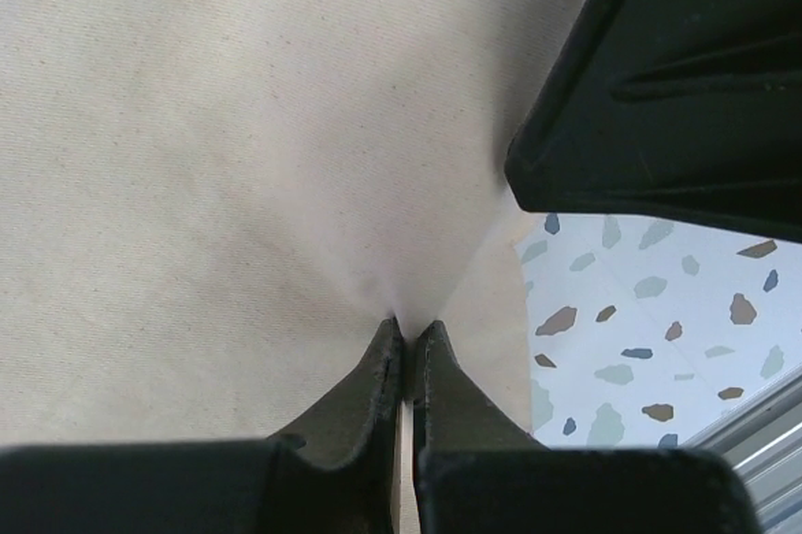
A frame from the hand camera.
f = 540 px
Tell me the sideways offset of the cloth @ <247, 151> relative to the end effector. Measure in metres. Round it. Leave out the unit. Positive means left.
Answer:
+0.04
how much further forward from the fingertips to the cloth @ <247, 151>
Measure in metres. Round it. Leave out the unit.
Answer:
0.02
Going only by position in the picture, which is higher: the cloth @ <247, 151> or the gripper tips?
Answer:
the cloth @ <247, 151>
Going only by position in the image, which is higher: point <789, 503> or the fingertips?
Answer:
the fingertips
